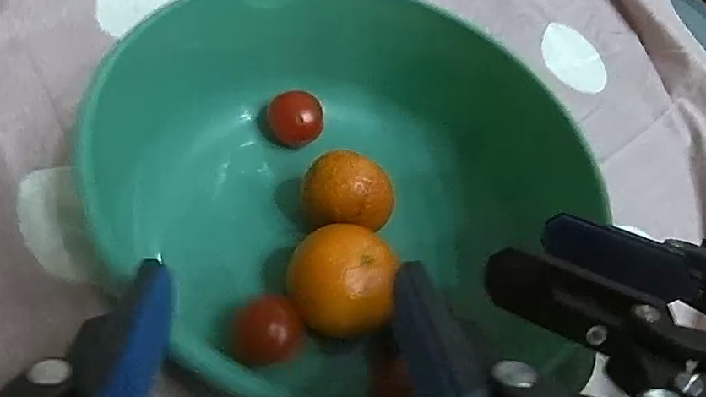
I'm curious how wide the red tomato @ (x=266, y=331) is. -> 2.6 centimeters
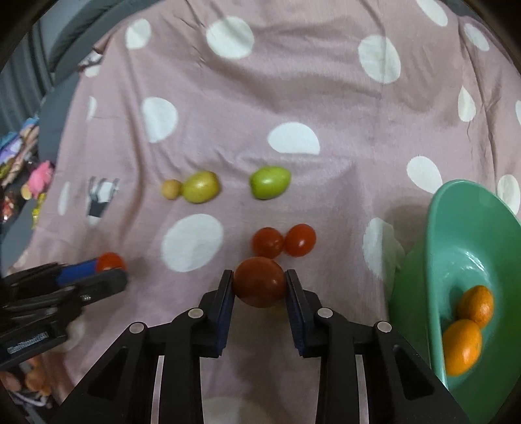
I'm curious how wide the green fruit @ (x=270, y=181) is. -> 4.2 centimeters
